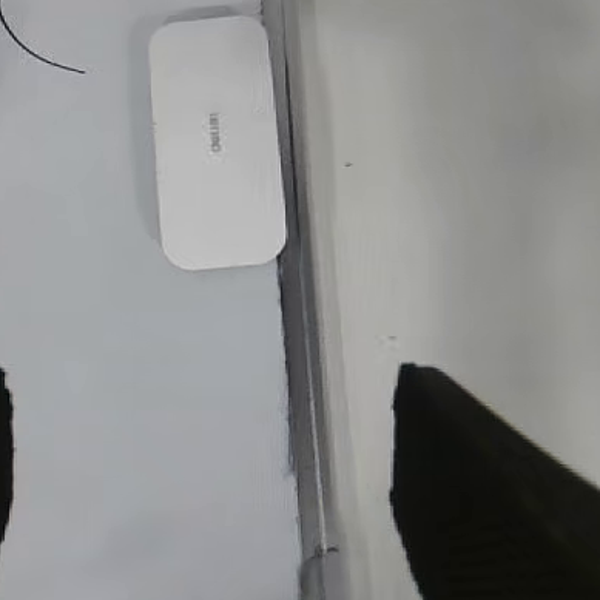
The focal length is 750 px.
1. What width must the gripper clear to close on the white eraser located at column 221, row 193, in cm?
About 5.9 centimetres
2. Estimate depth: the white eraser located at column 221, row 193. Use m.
About 0.366 metres
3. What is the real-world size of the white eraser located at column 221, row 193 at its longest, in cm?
About 12.8 centimetres
